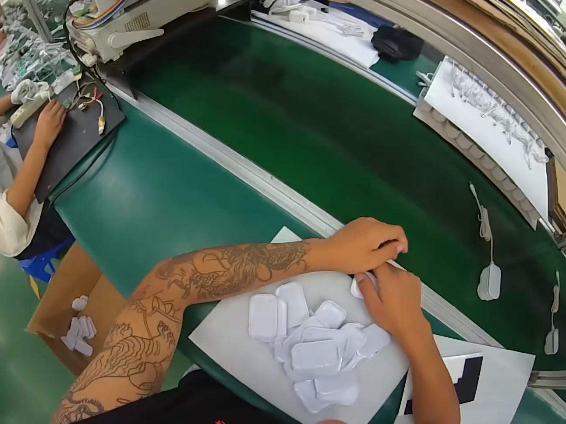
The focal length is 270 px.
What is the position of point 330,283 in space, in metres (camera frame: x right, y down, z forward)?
(0.079, 0.116, 0.421)

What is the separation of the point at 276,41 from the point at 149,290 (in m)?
0.938

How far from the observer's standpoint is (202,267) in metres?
0.354

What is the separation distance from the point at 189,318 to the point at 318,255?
0.746 feet

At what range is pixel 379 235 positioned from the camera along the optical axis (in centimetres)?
38.4

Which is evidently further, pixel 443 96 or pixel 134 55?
pixel 443 96

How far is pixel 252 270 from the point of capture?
1.214 ft

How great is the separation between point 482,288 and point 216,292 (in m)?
0.531

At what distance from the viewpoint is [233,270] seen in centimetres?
36.3

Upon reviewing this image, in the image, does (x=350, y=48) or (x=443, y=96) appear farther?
(x=350, y=48)

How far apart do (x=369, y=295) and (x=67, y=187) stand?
630 millimetres

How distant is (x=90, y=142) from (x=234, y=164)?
1.165ft

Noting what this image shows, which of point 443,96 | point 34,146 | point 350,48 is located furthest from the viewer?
point 350,48

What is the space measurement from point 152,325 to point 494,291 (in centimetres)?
62.0

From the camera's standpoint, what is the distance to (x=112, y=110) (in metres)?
0.517

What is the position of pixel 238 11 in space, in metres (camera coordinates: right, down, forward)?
(-0.125, -0.619, 0.650)

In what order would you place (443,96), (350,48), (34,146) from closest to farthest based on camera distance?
1. (34,146)
2. (443,96)
3. (350,48)

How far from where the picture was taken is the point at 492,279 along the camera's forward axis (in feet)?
1.404

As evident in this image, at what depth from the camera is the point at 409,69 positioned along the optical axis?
2.293 ft

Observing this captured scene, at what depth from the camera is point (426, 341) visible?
1.131 ft

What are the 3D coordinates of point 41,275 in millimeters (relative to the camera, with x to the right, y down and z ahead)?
(-962, 262, 730)

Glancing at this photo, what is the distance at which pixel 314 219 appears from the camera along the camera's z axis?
0.470 m

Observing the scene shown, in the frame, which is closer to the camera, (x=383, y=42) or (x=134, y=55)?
(x=134, y=55)
